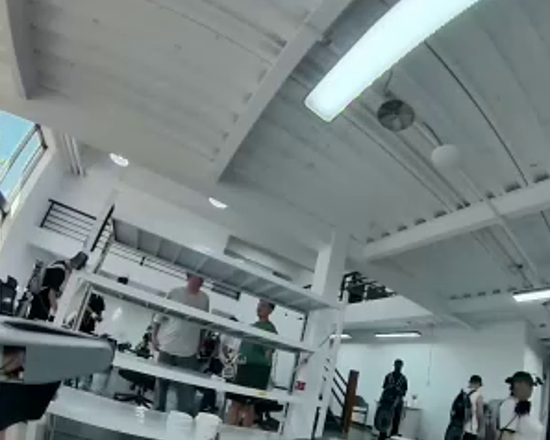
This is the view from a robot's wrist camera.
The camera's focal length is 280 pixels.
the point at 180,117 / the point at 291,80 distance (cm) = 102.8
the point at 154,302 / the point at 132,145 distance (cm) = 169.1
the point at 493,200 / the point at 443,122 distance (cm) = 86.5
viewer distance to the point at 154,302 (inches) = 64.0
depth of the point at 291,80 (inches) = 72.5
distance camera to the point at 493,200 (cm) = 196.4
